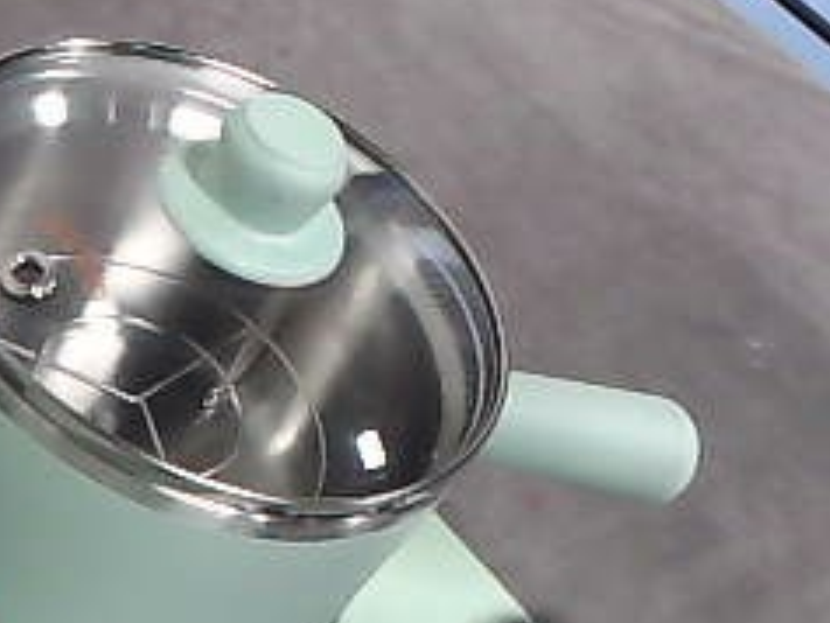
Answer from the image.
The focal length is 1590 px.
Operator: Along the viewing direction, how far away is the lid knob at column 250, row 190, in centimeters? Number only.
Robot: 36.6
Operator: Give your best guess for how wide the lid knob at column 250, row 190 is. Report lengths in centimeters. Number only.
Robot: 4.3
